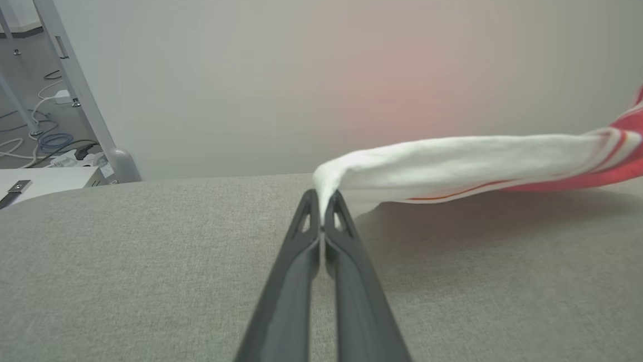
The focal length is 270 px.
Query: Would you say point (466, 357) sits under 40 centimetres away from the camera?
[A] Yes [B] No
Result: [A] Yes
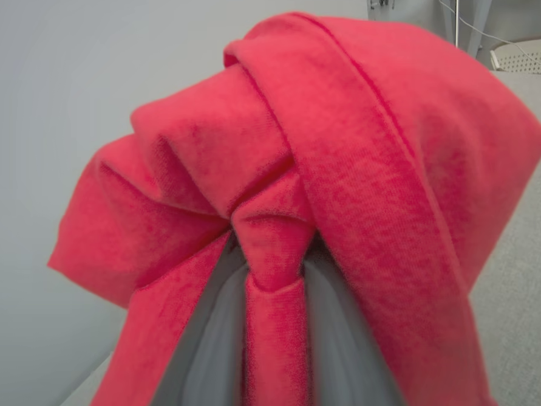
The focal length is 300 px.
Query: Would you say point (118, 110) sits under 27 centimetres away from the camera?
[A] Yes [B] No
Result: [B] No
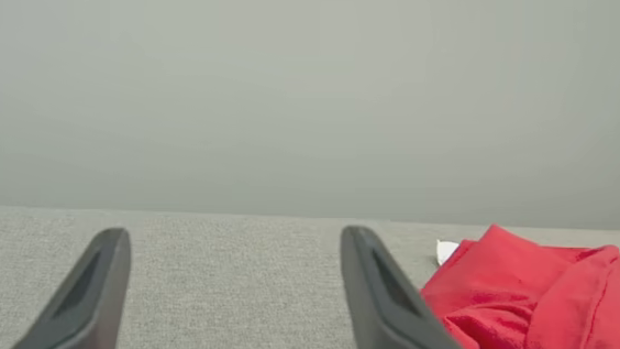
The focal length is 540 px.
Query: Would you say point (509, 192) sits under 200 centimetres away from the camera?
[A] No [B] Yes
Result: [B] Yes
